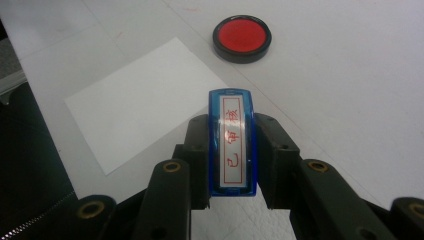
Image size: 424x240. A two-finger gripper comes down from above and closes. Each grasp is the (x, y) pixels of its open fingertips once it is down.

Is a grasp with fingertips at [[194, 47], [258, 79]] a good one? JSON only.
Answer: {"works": false, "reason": "slips"}

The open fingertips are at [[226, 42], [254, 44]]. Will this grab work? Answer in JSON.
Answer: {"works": false, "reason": "too_narrow"}

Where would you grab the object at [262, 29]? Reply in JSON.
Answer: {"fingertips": [[204, 39], [278, 44]]}

